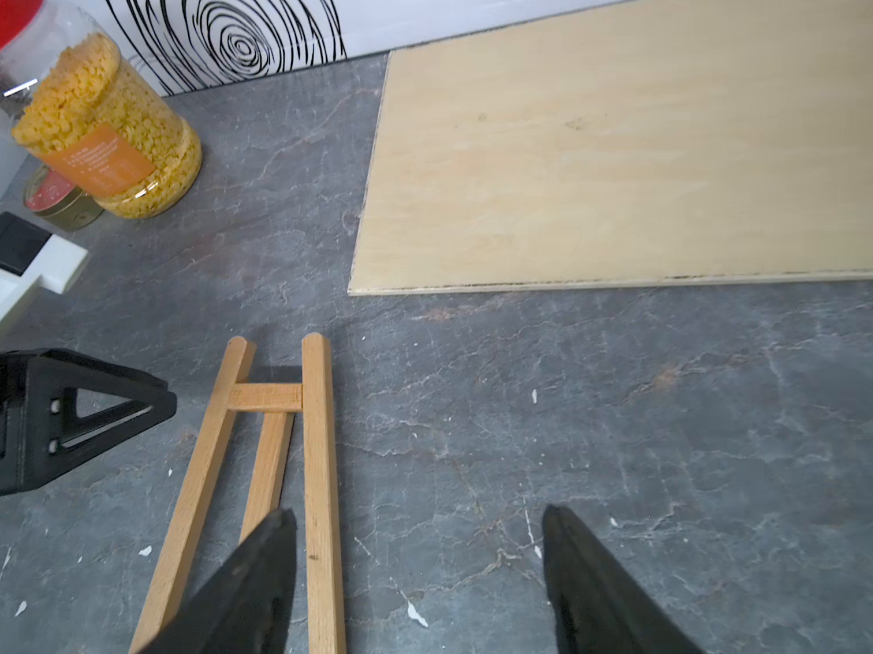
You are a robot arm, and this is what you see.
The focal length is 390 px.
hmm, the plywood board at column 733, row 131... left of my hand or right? right
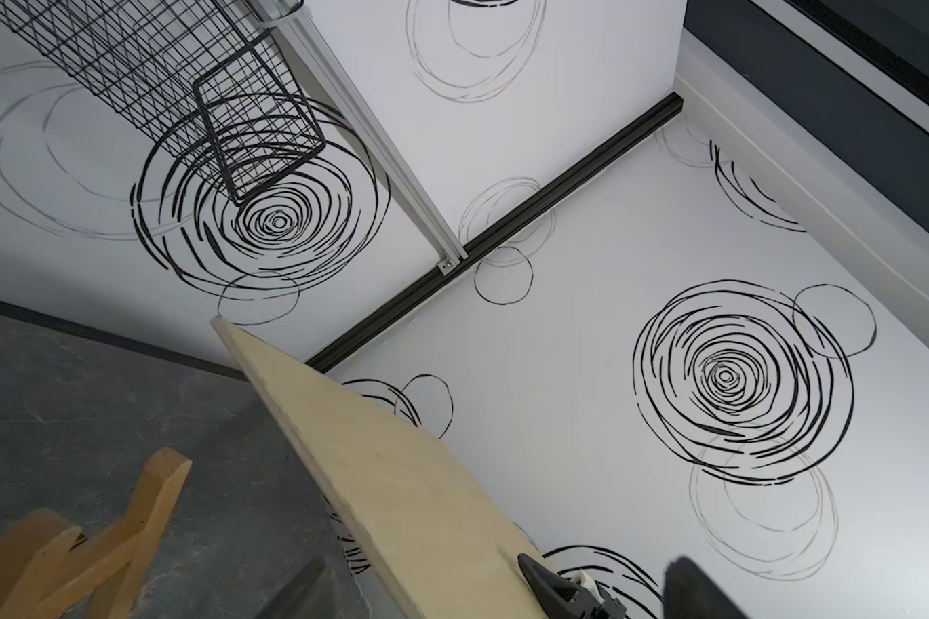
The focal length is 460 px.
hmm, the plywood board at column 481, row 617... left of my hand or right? left
